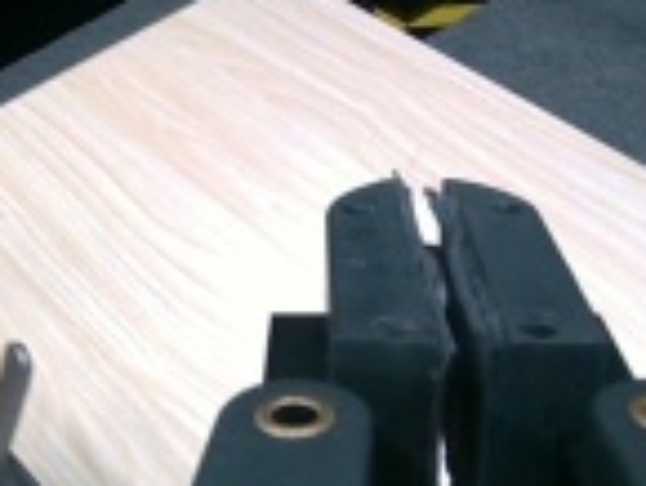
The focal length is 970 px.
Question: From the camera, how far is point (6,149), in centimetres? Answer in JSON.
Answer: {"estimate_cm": 62}

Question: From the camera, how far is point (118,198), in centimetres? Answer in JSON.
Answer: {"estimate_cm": 58}

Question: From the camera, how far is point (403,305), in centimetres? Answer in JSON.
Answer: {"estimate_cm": 8}

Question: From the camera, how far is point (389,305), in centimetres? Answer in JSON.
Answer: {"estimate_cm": 8}

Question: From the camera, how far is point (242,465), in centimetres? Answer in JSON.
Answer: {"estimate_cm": 7}

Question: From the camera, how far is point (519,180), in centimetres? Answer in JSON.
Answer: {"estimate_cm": 58}

